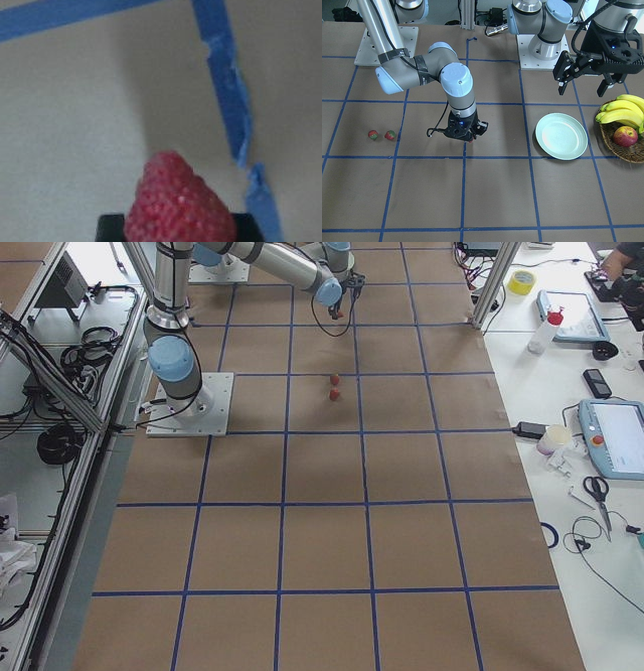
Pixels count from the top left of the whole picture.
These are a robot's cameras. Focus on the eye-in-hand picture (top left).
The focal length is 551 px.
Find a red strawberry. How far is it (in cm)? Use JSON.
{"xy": [180, 234], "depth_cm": 13.6}
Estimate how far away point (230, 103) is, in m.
0.174
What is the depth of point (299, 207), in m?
0.177
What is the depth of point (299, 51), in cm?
16.8
